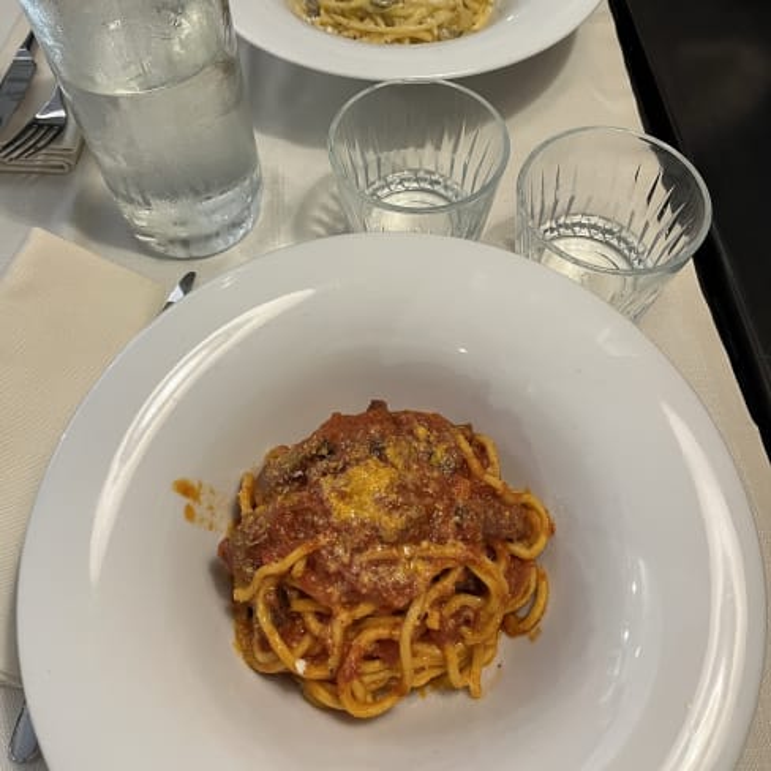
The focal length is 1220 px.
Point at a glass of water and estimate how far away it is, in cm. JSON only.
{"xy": [612, 212], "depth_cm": 60.6}
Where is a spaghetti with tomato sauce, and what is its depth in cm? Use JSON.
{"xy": [384, 560], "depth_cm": 44.4}
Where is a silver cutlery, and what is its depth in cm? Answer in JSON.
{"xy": [22, 721], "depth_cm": 44.5}
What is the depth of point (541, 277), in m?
0.473
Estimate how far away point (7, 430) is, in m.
0.493
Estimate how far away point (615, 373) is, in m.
0.448
